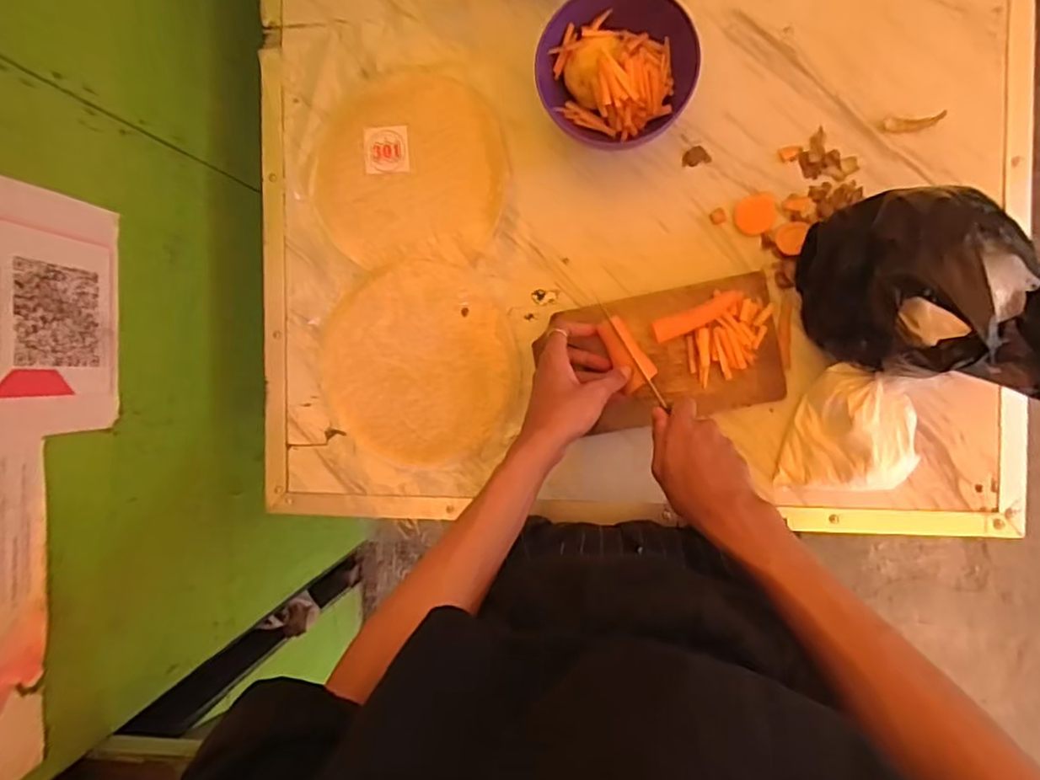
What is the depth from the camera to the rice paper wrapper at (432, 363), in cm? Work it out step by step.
Edges: (419, 260), (419, 465)
Real span parallel to the image plane ≈ 22.4 cm
Span in the image = 465 − 260 = 205 px
Focal length ≈ 620 px
Depth = focal length × real span ÷ span in the image = 620 × 22.4 ÷ 205 = 67.7 cm
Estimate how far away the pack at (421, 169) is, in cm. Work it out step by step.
Edges: (409, 72), (409, 257)
Real span parallel to the image plane ≈ 20.1 cm
Span in the image = 257 − 72 = 185 px
Depth = focal length × real span ÷ span in the image = 620 × 20.1 ÷ 185 = 67.4 cm
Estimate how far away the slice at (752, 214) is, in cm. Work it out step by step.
Edges: (732, 214), (778, 214)
Real span parallel to the image plane ≈ 4.7 cm
Span in the image = 778 − 732 = 46 px
Depth = focal length × real span ÷ span in the image = 620 × 4.7 ÷ 46 = 63.3 cm
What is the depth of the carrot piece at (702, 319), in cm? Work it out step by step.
Edges: (653, 334), (743, 297)
Real span parallel to the image plane ≈ 9.6 cm
Span in the image = √((743 − 653)² + (334 − 297)²) = 97 px
Depth = focal length × real span ÷ span in the image = 620 × 9.6 ÷ 97 = 61.4 cm
